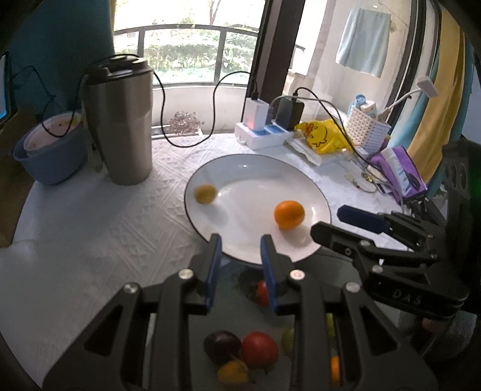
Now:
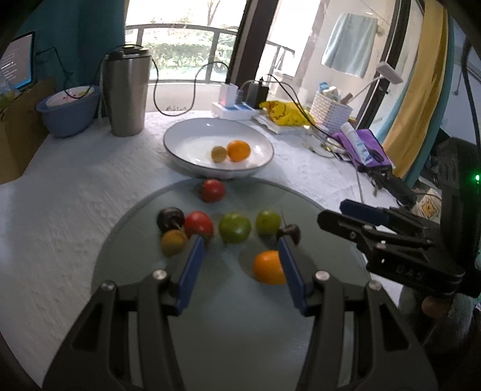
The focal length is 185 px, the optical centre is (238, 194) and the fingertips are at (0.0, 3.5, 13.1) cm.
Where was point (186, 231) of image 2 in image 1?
[246, 362]
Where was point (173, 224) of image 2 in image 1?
[228, 355]
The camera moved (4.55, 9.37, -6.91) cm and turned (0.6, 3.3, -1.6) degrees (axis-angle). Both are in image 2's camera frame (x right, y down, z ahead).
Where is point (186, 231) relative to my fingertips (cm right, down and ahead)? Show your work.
Match in image 1: (246, 362)
Lens distortion: too large to triangulate
Depth by eye ≈ 16.2 cm
Right of the camera ≈ -4.8 cm
Down from the camera ≈ 3.4 cm
Offset = (right, down, depth) - fingertips = (-4.8, 3.4, 16.2) - (0.0, 3.5, 13.1) = (-4.8, -0.1, 3.1) cm
Between the fingers? no
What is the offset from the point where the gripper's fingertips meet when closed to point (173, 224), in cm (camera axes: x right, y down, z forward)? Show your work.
Match in image 1: (228, 355)
Lens distortion: too large to triangulate
Depth by eye ≈ 16.4 cm
Right of the camera ≈ -6.2 cm
Down from the camera ≈ 2.8 cm
Offset = (right, down, depth) - fingertips = (-6.2, 2.8, 16.4) - (0.0, 3.5, 13.1) = (-6.2, -0.7, 3.3) cm
Between the fingers? no
